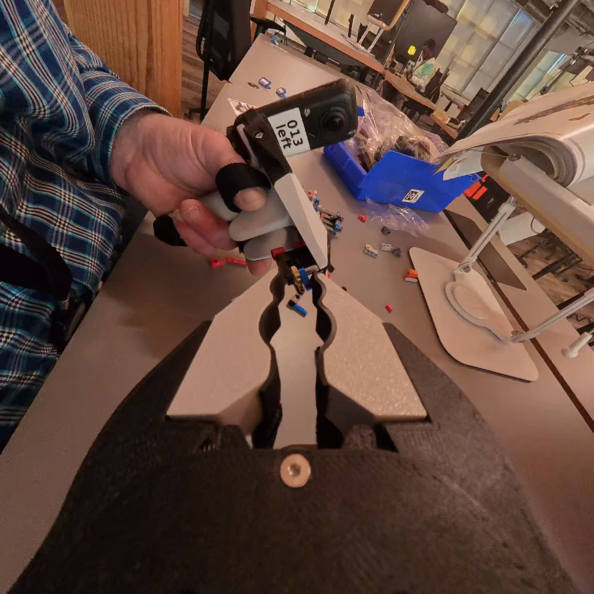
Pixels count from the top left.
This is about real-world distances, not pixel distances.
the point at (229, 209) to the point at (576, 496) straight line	431 mm.
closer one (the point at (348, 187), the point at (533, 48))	The point at (348, 187).
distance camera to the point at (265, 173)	183 mm.
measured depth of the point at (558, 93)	359 mm.
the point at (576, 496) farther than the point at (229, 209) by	71 mm.
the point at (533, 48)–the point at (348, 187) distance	927 mm.
